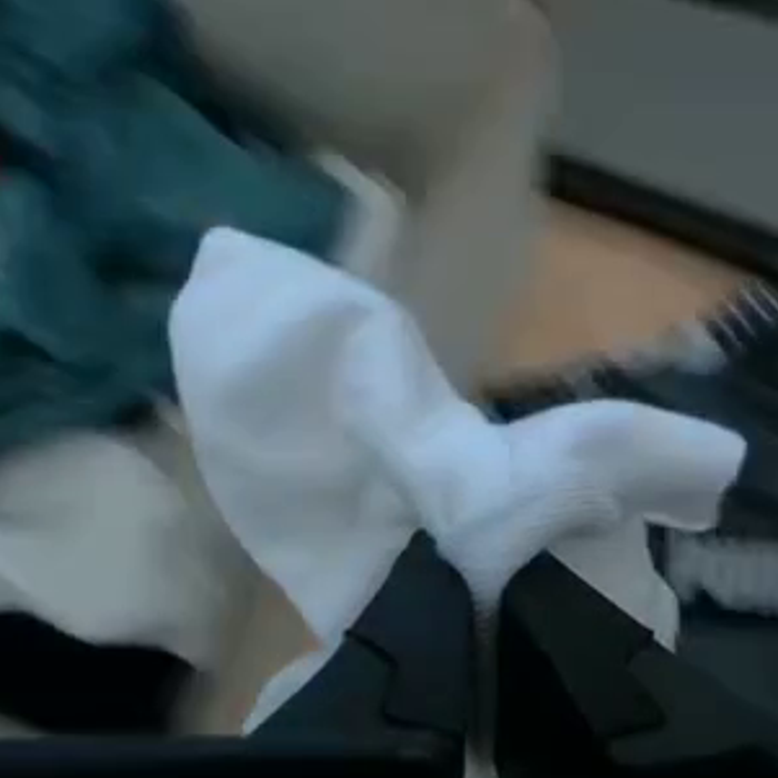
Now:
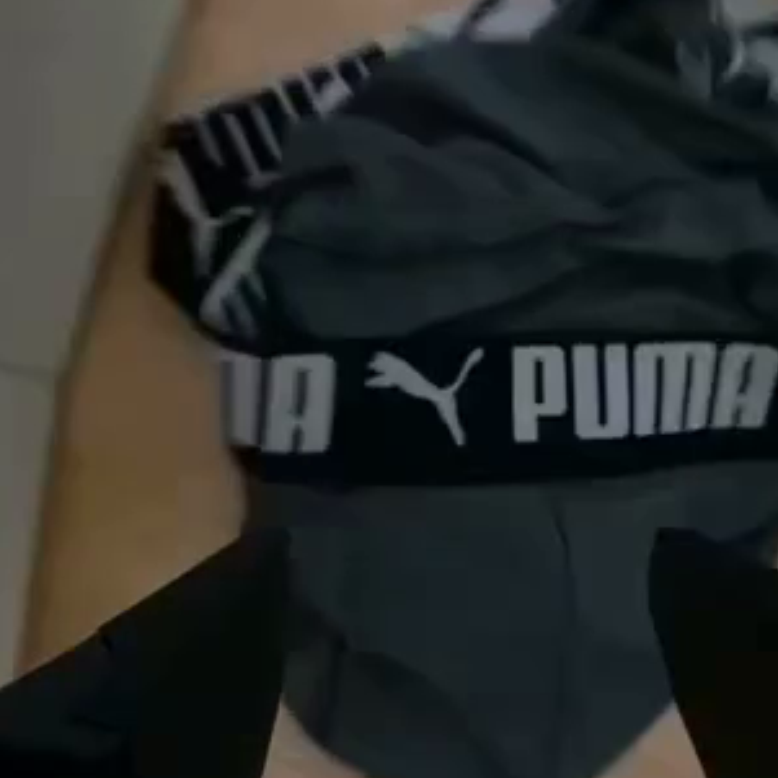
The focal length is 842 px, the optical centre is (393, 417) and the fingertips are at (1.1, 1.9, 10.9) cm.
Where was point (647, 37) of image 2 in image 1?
[771, 375]
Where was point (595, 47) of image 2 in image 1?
[749, 382]
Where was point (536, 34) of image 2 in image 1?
[716, 373]
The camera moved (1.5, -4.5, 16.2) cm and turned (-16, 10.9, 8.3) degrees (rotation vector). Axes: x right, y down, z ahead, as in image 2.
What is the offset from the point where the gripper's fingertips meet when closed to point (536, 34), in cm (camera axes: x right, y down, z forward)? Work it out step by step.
Match in image 1: (716, 373)
Lens distortion: too large to triangulate
Estimated depth ≈ 25.3 cm
Right of the camera = (x - centre x) · depth / focal length = (536 - 393) · 25.3 / 842 = 4.3 cm
Down from the camera = (y - centre y) · depth / focal length = (34 - 417) · 25.3 / 842 = -11.5 cm
Offset = (right, down, depth) - fingertips = (4.3, -11.5, 25.3) - (1.1, 1.9, 10.9) = (3.2, -13.4, 14.4) cm
Between the fingers? no
